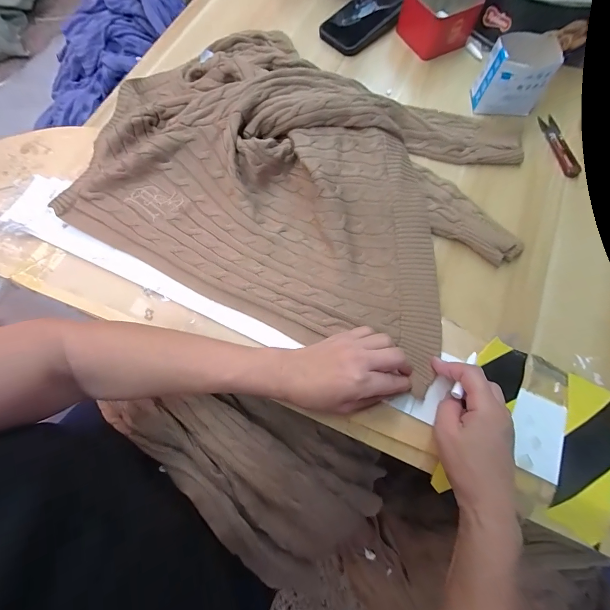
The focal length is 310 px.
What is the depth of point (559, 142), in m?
0.461
